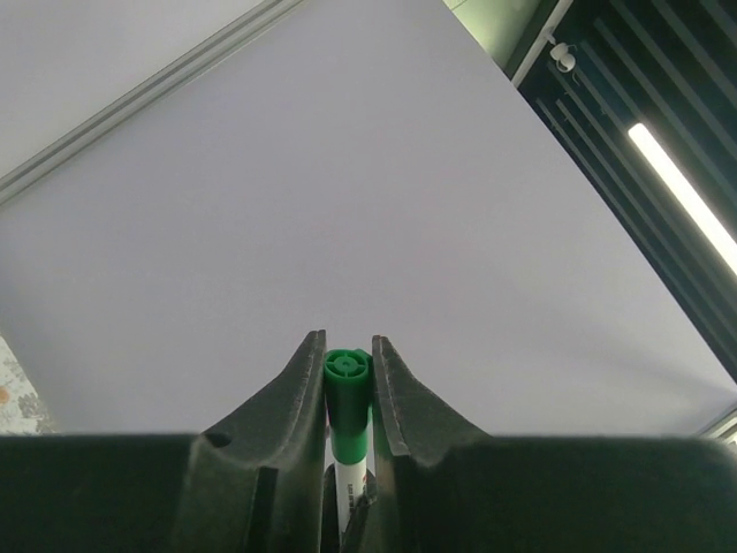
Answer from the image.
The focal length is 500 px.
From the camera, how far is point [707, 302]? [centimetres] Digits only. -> 293.7
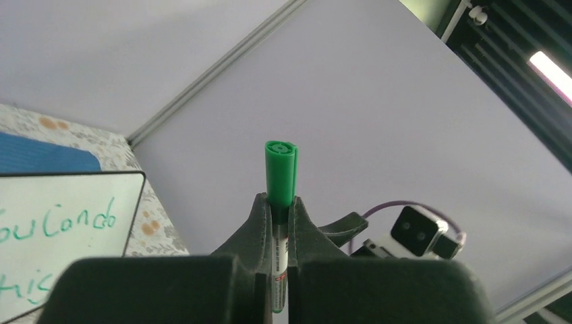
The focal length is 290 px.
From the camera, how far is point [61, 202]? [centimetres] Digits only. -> 40.0
